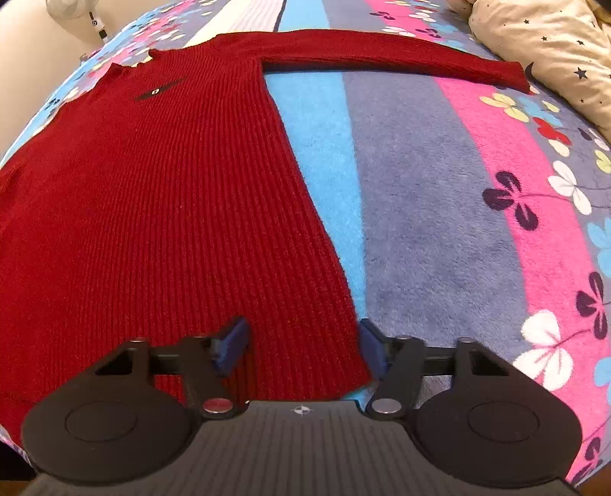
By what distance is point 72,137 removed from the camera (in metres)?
0.298

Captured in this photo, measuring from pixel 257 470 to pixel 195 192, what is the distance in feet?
0.672

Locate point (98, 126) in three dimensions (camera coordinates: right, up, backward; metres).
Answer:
(-0.285, 0.182, -0.295)

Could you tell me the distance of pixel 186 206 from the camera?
0.203 m

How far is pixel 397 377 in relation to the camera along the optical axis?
6.8 cm

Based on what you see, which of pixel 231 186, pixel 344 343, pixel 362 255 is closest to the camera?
pixel 344 343

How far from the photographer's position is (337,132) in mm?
243

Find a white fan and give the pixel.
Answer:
(72,7)

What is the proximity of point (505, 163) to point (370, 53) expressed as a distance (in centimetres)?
22.4

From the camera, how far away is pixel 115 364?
0.071 metres

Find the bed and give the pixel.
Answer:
[438, 213]

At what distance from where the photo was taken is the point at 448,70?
0.292 meters

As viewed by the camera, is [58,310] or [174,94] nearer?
[58,310]

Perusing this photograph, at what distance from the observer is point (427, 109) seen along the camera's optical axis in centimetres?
25.7

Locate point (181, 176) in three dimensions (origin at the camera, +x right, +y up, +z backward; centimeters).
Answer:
(-10.2, 6.7, -21.9)

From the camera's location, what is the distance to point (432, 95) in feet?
0.897

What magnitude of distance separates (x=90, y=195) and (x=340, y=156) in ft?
0.803

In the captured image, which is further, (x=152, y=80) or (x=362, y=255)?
(x=152, y=80)

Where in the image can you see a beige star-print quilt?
(546, 45)

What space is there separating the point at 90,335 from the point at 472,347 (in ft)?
0.659
